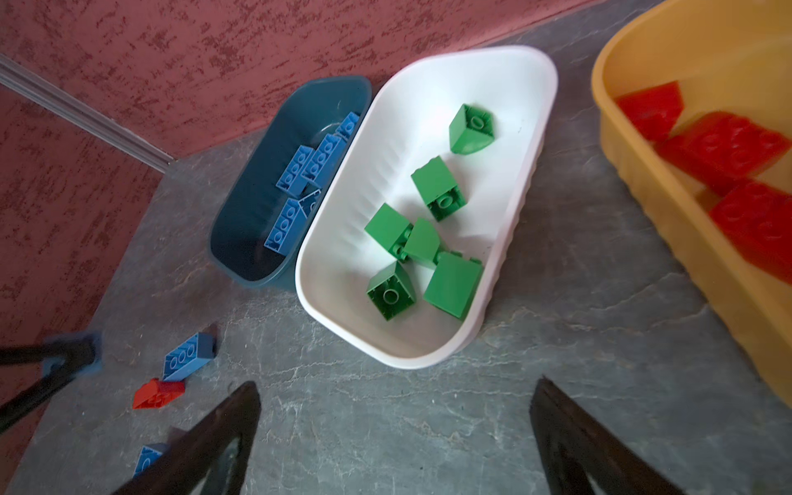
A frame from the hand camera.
### Coming at the green lego at (471, 136) from the side nearest the gripper: is that from the left or right in the image?
(a) right (b) left
b

### Seen from the wrist camera, if the arm fetches the green lego at (471, 136) and brings it back to the gripper's starting point, is the trip back a move to the left?
(a) no (b) yes
b

